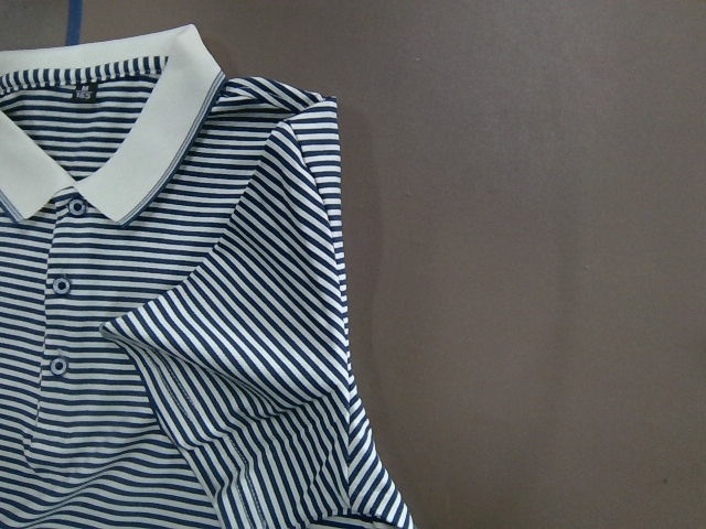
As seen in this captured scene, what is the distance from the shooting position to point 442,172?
0.30 meters

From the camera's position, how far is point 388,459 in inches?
11.31

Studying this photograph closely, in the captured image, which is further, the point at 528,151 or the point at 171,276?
the point at 171,276

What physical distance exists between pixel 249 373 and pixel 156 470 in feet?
0.29

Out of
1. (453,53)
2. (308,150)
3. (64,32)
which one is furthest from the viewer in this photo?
(64,32)

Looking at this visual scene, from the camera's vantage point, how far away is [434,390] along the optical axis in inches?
11.29

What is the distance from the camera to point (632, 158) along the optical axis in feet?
0.92

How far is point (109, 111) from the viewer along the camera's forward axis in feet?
1.06

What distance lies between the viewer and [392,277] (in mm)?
296

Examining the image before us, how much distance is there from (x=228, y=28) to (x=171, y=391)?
22.7 cm

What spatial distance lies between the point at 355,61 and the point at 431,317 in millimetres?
161

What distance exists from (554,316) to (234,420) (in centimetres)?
18.8

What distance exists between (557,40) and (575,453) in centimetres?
23.1

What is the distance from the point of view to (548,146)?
0.945 feet

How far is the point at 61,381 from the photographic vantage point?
30.9 centimetres

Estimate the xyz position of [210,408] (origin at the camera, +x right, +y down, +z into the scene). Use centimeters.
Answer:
(-8.3, 8.4, 29.3)

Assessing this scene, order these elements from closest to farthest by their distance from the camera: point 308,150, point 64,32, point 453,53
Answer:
point 308,150
point 453,53
point 64,32

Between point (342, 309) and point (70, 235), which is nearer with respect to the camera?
point (342, 309)

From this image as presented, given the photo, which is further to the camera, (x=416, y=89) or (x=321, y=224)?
(x=416, y=89)

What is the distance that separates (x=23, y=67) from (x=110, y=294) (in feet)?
0.52

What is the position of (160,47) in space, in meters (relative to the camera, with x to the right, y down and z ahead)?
(-0.121, -0.135, 0.319)

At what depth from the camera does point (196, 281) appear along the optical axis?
0.31 m

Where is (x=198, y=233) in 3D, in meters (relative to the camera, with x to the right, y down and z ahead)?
(-0.095, -0.018, 0.311)
